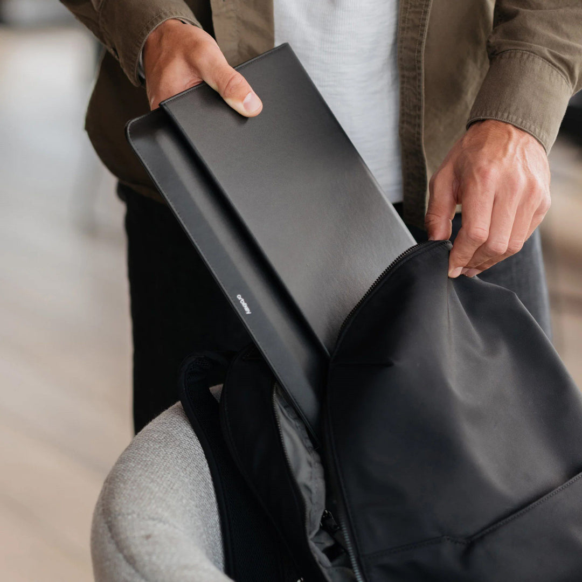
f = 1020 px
> From the camera, how far is the black leather laptop sleeve at 275,213?
about 879 mm
> Quick one: the jacket cuff at 524,95 nearer the lens than the black trousers?
yes
> Okay, how far behind the surface at 571,62 does the surface at 155,265 sit?
about 186 mm
> depth of the surface at 248,194
about 869 mm
